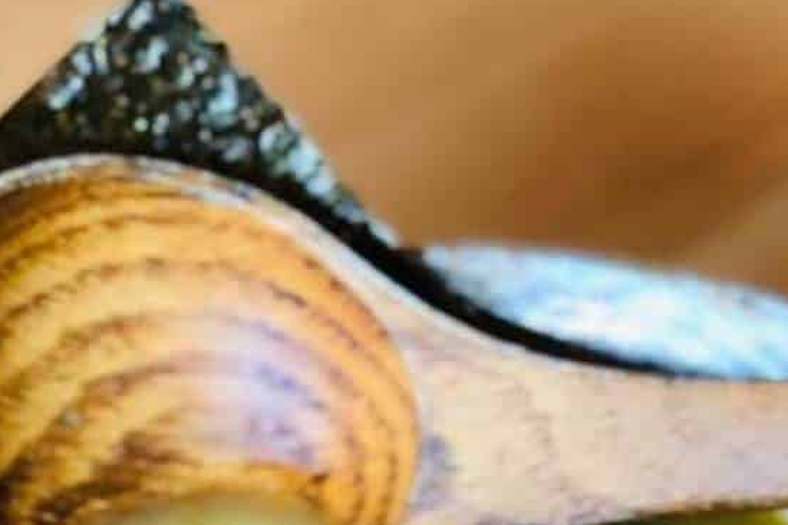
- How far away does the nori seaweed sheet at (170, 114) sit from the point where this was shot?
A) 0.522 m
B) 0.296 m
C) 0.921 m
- A
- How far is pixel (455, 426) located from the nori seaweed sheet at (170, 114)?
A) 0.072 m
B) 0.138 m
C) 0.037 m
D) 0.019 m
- A
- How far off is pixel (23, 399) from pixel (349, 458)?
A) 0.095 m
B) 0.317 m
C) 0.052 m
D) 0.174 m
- C
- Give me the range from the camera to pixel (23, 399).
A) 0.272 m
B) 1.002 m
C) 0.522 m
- C
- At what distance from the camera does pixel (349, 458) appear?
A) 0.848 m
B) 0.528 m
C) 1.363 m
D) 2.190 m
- B
